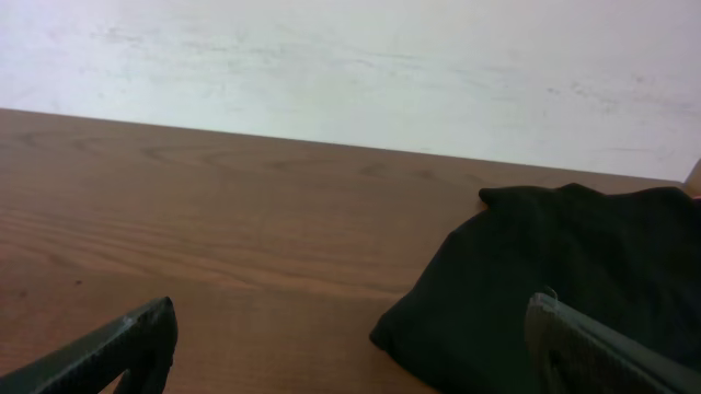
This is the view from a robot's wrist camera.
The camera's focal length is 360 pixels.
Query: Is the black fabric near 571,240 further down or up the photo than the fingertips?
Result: up
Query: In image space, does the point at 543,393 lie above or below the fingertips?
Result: below
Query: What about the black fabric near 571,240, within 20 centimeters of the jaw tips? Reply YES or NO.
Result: NO
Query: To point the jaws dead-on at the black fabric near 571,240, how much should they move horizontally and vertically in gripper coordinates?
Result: 25.8 centimeters to the right, then 14.6 centimeters down
